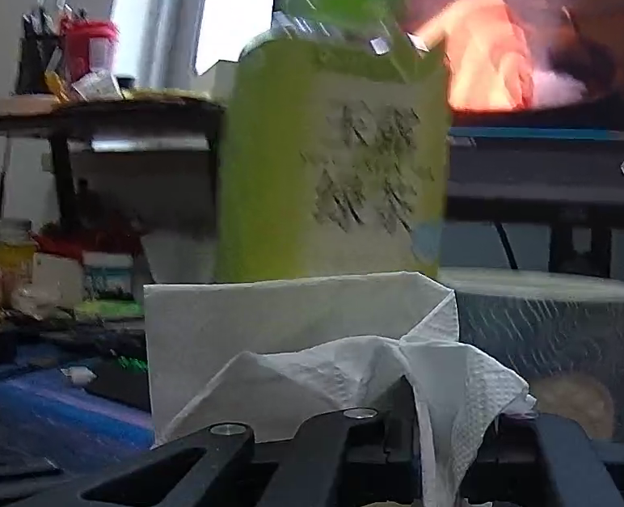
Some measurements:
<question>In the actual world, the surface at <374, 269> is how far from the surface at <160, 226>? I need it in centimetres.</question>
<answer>57.9</answer>
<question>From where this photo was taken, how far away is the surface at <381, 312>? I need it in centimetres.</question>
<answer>12.9</answer>
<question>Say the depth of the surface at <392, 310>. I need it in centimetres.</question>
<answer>13.0</answer>
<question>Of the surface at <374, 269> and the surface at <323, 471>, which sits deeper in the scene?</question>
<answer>surface at <374, 269></answer>
